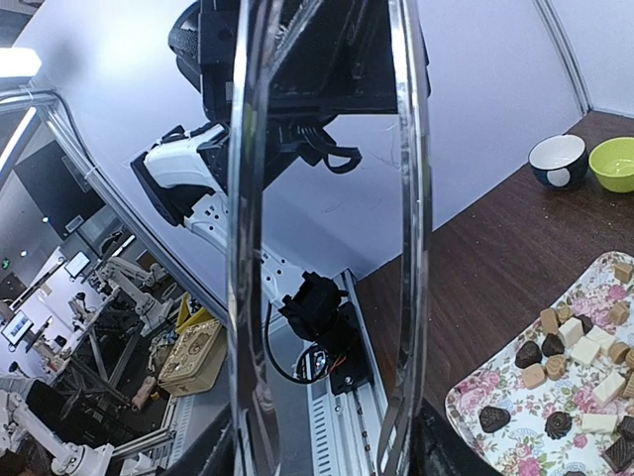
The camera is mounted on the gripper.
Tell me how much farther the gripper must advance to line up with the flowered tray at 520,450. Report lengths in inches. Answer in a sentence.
The gripper's remaining advance to be level with the flowered tray is 3.1 inches.
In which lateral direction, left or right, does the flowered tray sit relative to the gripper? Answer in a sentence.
Relative to the gripper, the flowered tray is on the right.
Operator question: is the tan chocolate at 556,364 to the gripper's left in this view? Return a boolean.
false
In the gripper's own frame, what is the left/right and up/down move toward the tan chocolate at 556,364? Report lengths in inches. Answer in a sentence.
The in-plane displacement from the gripper axis to the tan chocolate at 556,364 amounts to 9.7 inches to the right and 5.9 inches down.
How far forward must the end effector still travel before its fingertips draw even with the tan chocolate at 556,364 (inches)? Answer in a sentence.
Counting only the direction the gripper points, the tan chocolate at 556,364 is ahead of the jaw tips by 5.5 inches.
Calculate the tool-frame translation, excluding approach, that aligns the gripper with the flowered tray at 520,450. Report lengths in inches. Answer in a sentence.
To line the gripper up with the flowered tray at 520,450 in its own frame, it should move 7.7 inches to the right and 8.2 inches down.
